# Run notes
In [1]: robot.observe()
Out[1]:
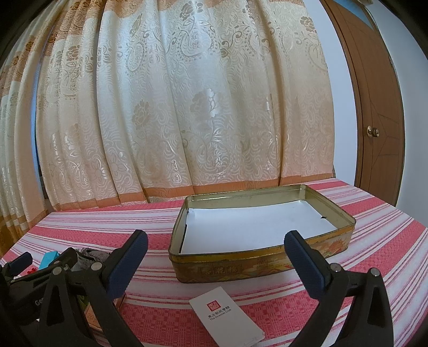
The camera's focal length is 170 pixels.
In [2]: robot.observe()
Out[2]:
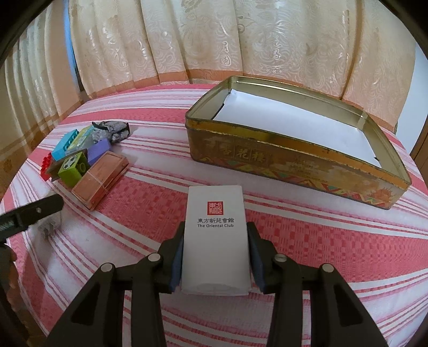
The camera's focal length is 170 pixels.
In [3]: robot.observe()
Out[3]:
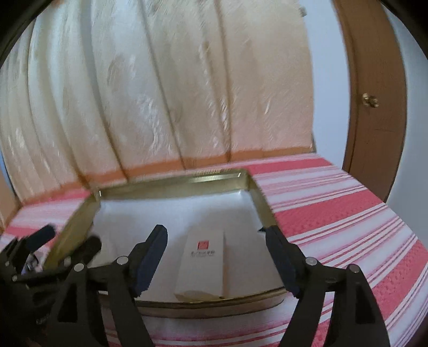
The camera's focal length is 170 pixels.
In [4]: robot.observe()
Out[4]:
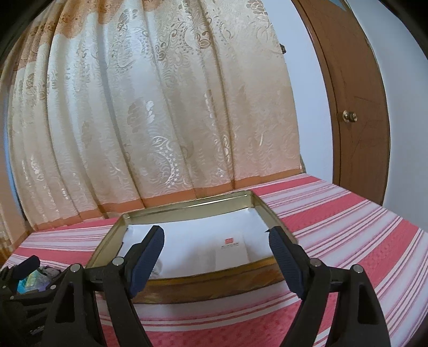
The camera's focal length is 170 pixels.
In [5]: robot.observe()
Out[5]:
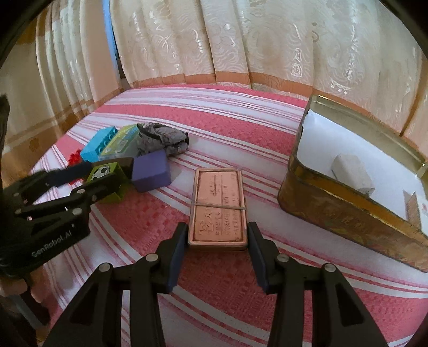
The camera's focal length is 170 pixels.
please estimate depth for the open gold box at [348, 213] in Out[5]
around 3.7 inches
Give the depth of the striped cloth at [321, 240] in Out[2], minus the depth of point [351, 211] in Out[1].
-7.0 inches
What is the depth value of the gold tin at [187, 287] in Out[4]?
around 5.9 inches
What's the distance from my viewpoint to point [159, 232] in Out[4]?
around 4.0 inches
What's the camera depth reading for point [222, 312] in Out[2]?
around 3.5 inches
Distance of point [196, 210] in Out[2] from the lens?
around 4.4 inches
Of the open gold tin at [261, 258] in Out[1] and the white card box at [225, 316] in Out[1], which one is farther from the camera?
the open gold tin
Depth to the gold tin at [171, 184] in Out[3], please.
around 10.7 inches
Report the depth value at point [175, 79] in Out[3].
around 11.5 inches
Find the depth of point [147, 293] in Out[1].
around 6.7 inches
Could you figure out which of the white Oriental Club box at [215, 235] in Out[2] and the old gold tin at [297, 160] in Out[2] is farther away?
the old gold tin
